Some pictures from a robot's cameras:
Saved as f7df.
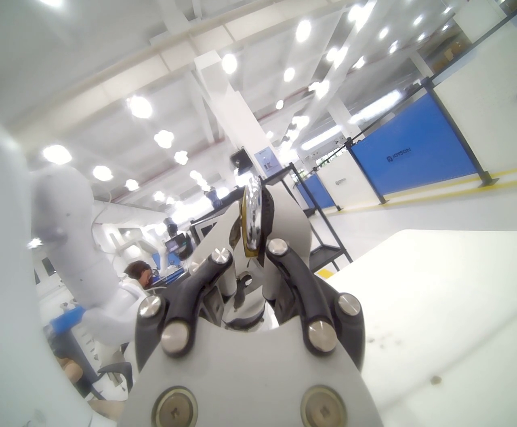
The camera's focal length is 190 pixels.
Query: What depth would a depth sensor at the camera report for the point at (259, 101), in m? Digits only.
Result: 4.51
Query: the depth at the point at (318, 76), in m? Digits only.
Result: 4.78
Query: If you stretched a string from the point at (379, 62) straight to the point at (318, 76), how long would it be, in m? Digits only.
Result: 1.73
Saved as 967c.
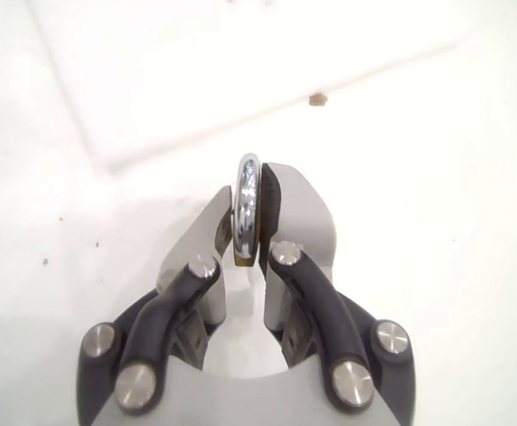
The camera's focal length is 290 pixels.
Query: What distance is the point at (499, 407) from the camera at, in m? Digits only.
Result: 0.18
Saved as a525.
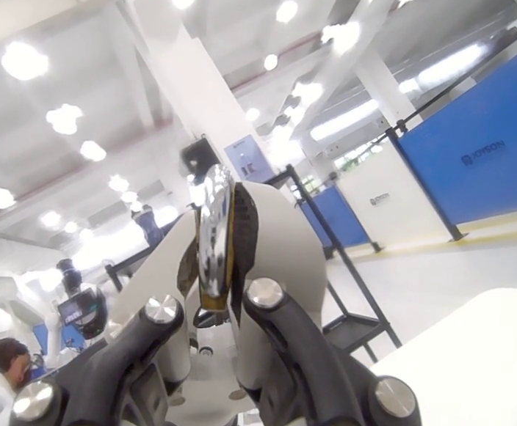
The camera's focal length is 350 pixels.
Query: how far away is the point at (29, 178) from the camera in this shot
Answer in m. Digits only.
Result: 4.59
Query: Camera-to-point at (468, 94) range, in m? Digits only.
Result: 2.55
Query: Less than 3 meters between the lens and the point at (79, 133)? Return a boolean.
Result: false
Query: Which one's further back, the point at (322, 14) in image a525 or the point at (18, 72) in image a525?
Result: point at (322, 14) in image a525
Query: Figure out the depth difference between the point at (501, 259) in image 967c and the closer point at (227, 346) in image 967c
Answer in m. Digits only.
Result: 0.05
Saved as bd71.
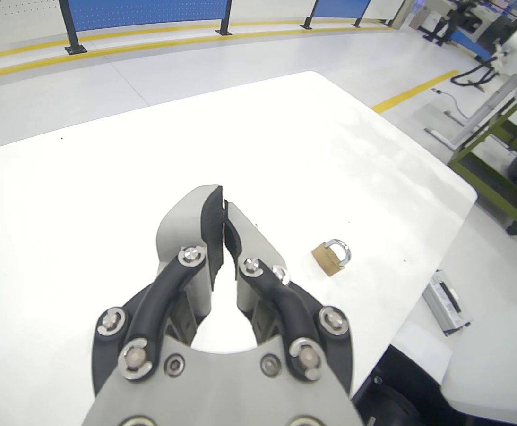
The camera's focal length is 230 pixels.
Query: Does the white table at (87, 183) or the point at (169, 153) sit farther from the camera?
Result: point at (169, 153)
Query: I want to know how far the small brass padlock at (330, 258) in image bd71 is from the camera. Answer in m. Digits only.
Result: 0.34
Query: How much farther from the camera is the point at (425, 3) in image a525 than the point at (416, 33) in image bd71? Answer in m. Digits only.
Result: 0.98
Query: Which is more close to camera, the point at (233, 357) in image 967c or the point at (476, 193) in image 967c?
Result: point at (233, 357) in image 967c
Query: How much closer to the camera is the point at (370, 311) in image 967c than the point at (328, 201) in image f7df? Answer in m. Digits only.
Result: 4.47
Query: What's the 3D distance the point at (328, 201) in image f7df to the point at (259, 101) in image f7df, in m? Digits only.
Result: 2.88
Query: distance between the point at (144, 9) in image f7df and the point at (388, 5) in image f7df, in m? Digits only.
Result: 4.32
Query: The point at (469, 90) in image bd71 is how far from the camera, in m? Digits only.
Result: 3.49
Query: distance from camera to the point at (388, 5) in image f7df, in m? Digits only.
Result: 3.30
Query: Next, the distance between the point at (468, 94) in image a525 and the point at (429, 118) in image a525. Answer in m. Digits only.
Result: 0.44
